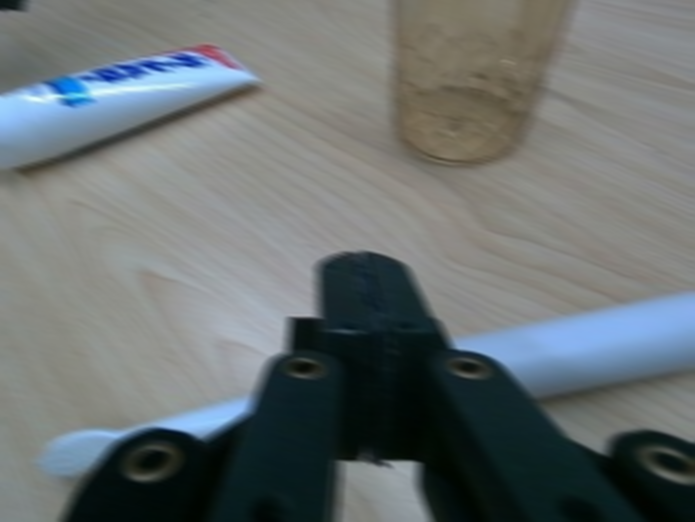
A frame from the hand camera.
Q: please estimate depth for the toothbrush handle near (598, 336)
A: Roughly 162 mm from the viewpoint.
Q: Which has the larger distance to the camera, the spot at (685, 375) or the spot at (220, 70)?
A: The spot at (220, 70) is further away.
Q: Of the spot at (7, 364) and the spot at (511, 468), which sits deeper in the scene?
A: The spot at (7, 364), it's more distant.
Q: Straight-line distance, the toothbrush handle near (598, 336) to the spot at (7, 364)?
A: About 227 mm, straight-line.
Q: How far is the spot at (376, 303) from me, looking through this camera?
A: Its depth is about 87 mm.
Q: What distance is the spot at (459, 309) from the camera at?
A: It's roughly 195 mm from the lens.
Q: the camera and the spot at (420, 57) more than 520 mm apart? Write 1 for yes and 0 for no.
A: 0
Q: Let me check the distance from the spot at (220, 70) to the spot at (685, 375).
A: approx 272 mm
